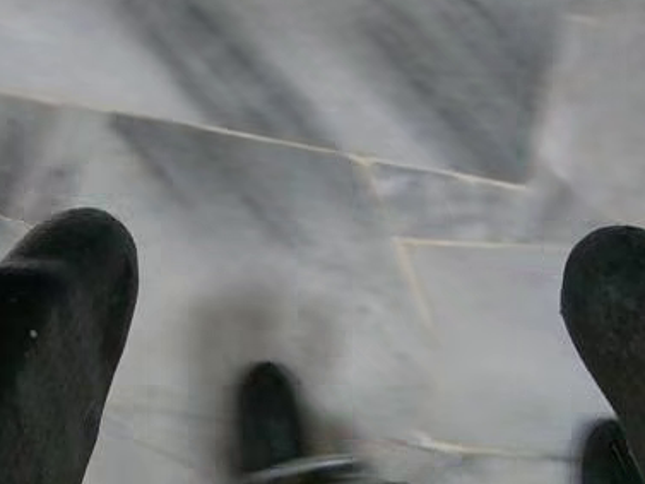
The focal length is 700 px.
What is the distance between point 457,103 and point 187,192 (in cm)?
28.9

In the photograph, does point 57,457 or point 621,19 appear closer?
point 57,457

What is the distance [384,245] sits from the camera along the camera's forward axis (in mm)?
685

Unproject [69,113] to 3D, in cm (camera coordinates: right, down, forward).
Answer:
(-25.4, -12.9, 68.5)

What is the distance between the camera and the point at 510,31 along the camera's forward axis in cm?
73.8

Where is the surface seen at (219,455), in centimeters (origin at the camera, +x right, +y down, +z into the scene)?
(-9.4, 19.6, 65.1)

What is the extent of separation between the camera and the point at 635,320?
8.6 cm

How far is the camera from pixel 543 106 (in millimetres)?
720

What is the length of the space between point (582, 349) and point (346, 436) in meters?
0.59

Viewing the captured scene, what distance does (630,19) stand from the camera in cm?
76.1

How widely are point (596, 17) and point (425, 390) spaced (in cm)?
44.6

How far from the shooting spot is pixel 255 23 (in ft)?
2.36

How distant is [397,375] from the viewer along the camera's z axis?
0.67 meters

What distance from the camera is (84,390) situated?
0.271ft

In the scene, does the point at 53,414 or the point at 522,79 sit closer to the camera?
the point at 53,414

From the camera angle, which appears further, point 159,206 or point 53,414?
point 159,206

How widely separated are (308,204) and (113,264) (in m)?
0.59

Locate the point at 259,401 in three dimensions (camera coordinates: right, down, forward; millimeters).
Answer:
(-57, 143, 636)

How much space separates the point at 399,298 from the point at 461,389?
0.336 feet

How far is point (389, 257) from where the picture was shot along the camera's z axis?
26.91 inches

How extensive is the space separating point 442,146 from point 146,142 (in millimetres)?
297
